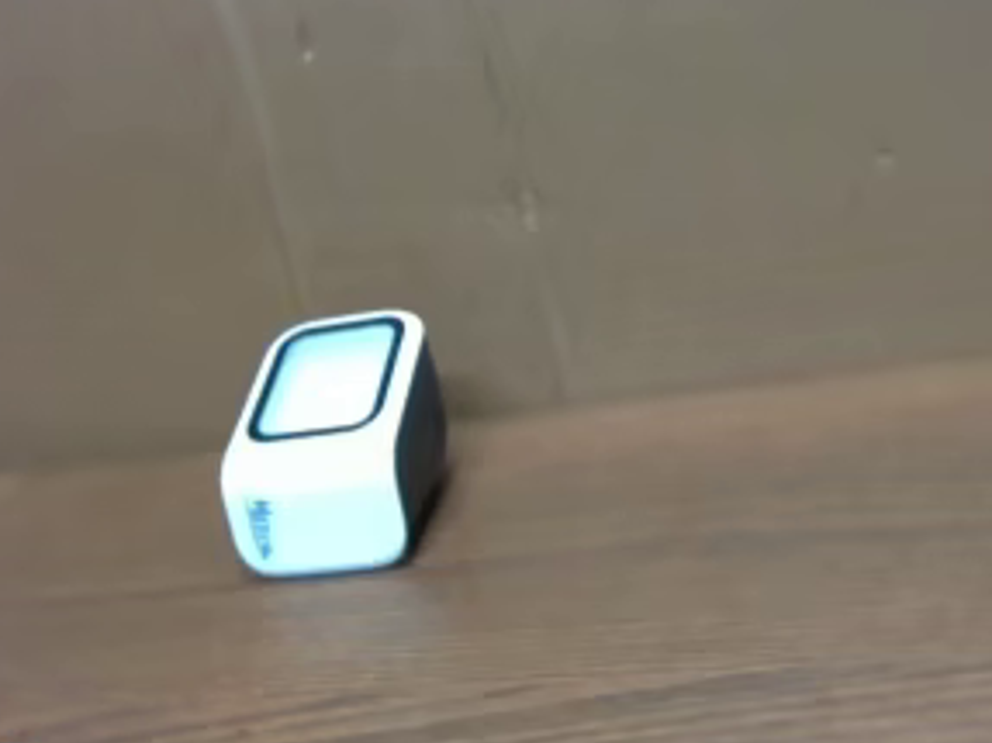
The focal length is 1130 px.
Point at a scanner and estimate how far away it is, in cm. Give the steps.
Pixel: (337, 447)
Endpoints: (229, 444), (447, 444)
Size in the image = 447 - 229 = 218 px
Real size ~ 11.0 cm
Depth = focal length * real size / size in the image = 1130 * 11.0 / 218 = 57.0 cm
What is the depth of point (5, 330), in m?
0.734
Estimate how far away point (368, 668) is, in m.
0.464
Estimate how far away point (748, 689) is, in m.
0.403
